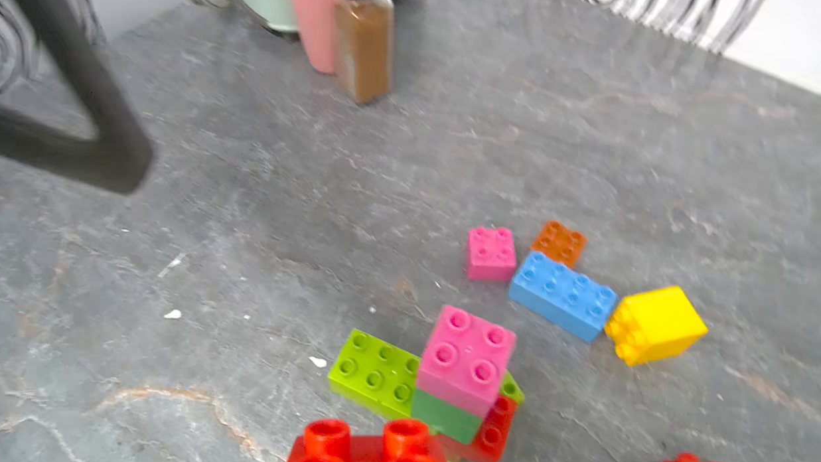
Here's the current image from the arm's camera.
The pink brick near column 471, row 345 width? 31 millimetres.
